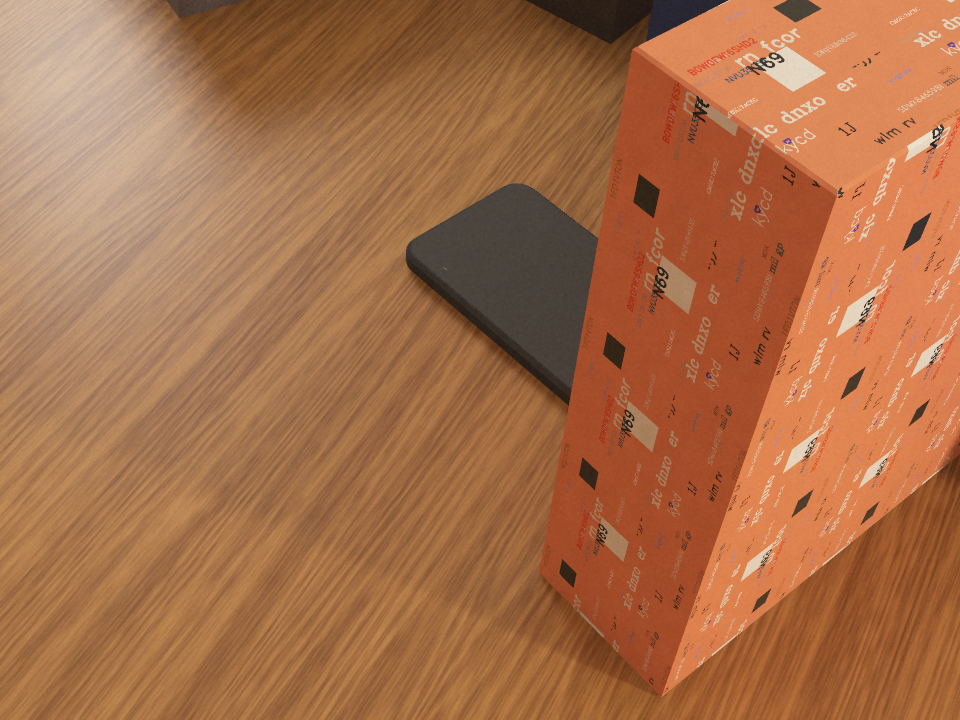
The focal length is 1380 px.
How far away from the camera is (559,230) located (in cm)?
57.2

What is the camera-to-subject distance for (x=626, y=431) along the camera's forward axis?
1.263 feet

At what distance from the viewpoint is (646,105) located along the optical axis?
0.31m

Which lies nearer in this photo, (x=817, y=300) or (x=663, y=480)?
(x=817, y=300)

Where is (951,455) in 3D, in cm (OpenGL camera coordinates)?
(17.4, -3.5, -51.0)

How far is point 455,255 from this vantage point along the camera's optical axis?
0.56 m

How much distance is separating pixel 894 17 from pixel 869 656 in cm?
23.0

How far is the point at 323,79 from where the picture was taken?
2.099 feet

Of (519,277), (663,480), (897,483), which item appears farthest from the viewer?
(519,277)

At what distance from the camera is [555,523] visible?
0.45 meters

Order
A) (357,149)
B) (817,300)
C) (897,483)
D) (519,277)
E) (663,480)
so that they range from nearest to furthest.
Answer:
1. (817,300)
2. (663,480)
3. (897,483)
4. (519,277)
5. (357,149)

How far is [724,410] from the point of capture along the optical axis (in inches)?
13.54

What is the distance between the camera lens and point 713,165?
0.996ft

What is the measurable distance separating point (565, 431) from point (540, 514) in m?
0.09

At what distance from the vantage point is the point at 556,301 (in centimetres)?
54.6

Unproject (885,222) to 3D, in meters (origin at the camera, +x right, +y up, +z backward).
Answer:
(0.090, 0.031, -0.307)

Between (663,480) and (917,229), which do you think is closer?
(917,229)

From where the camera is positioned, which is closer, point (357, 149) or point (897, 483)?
point (897, 483)

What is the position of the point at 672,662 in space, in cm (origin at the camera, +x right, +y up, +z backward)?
(6.0, -9.4, -42.8)

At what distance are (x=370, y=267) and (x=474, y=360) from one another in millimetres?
64

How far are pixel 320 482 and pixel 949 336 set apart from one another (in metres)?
0.22

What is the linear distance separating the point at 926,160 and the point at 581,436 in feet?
0.47

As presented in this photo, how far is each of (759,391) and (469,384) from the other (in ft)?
0.69
